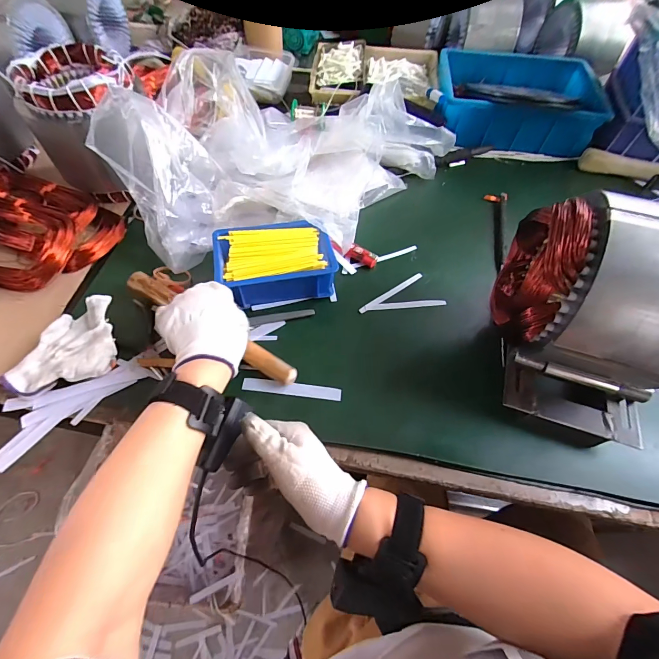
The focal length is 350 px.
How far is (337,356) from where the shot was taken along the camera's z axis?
0.423 meters

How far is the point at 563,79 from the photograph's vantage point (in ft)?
2.359

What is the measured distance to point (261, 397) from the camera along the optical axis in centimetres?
38.4

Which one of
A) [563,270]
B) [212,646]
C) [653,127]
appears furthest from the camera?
[212,646]

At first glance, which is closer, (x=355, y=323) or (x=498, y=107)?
(x=355, y=323)

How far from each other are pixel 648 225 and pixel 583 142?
43.7cm

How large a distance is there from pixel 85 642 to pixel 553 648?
278 millimetres

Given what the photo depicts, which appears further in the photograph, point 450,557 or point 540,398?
point 540,398

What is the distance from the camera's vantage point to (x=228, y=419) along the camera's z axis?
0.326m

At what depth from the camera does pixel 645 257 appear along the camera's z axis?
321 millimetres

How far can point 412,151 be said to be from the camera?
592 mm

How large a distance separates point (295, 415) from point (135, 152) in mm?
398

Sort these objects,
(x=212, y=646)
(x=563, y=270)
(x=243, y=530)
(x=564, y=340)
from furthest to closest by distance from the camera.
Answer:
(x=212, y=646), (x=243, y=530), (x=564, y=340), (x=563, y=270)

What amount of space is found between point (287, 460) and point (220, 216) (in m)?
0.336

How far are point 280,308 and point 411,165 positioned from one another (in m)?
0.365

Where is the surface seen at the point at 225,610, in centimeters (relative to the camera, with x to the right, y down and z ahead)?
(-21.8, 58.7, 72.0)

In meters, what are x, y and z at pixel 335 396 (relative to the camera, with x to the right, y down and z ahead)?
(0.006, 0.074, 0.385)

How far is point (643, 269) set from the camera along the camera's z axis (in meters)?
0.322

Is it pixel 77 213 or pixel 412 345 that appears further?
pixel 77 213

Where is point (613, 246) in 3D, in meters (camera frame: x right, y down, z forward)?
(0.297, -0.086, 0.360)

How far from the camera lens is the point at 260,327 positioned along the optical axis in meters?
0.427

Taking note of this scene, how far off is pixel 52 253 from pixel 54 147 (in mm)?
159

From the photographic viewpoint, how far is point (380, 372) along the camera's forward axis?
42.0 cm
